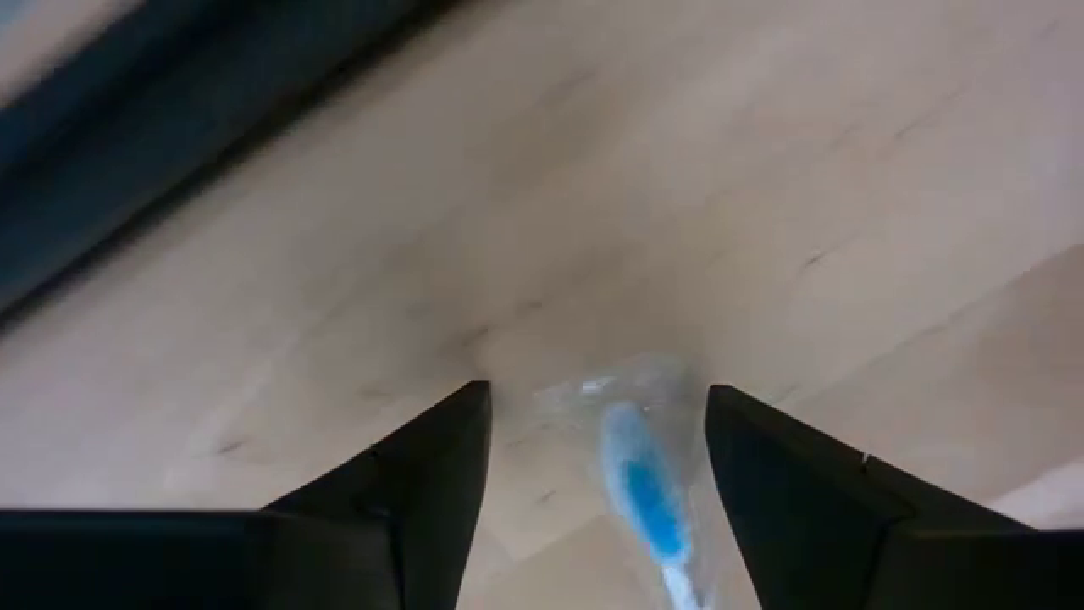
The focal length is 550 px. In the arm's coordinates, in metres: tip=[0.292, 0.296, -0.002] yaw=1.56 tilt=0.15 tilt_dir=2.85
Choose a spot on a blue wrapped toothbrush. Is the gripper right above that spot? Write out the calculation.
Blue wrapped toothbrush: at (644, 483)
Spot straight below the gripper: (596, 402)
Error right in the picture ≈ 0.011 m
Error up in the picture ≈ -0.019 m
Picture right, in the arm's axes = (cos(yaw), sin(yaw)) = (cos(1.56), sin(1.56)) = (0.011, 1.000)
Picture up, in the arm's axes = (-sin(yaw), cos(yaw)) = (-1.000, 0.011)
Move = error right × picture right + error up × picture up = 0.011 × (0.011, 1.000) + (-0.019) × (-1.000, 0.011) = (0.019, 0.011) m
New position = tip + move = (0.292, 0.296) + (0.019, 0.011) = (0.311, 0.307) m
Length of the move = √(0.019² + 0.011²) = 0.022 m
Lined up (within 0.02 m)? 0.022 ≥ 0.02, so no
